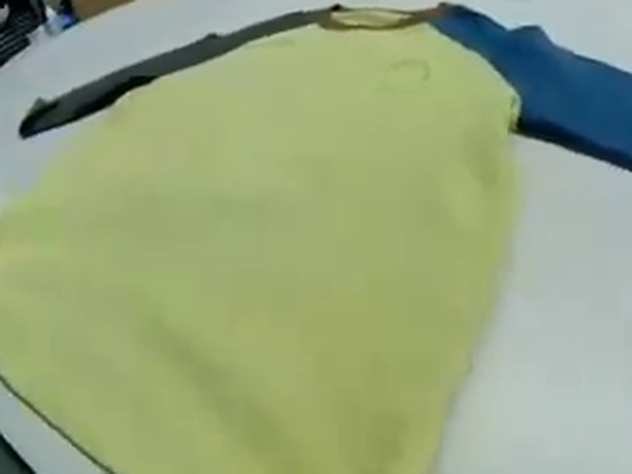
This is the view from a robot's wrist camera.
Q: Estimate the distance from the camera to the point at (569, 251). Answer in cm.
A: 16.1 centimetres
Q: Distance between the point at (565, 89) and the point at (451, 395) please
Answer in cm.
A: 22.3 centimetres
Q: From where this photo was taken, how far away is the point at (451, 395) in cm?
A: 13.0 centimetres
